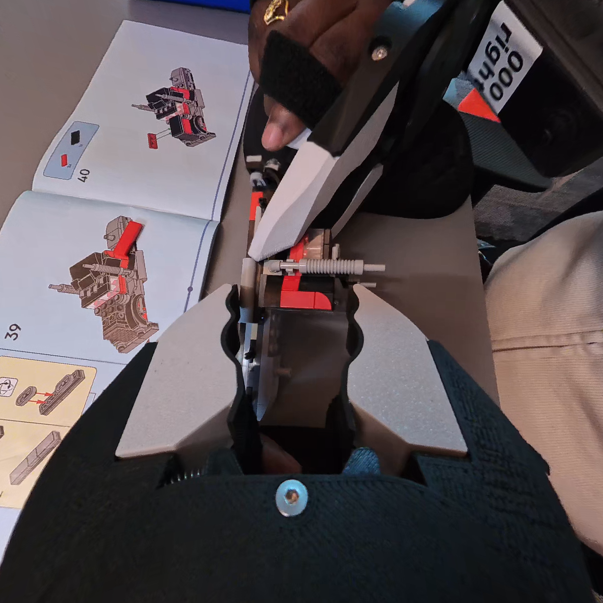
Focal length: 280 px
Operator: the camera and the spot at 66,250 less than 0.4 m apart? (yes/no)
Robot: yes
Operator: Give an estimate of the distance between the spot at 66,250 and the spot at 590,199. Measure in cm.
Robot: Roughly 51.9 cm in a straight line.
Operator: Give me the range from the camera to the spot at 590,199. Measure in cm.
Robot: Approximately 33.4 cm.
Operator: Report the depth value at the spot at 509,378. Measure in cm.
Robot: 19.8 cm from the camera.
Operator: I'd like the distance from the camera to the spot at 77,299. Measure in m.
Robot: That's 0.163 m.
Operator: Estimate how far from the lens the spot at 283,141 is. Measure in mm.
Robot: Approximately 127 mm.
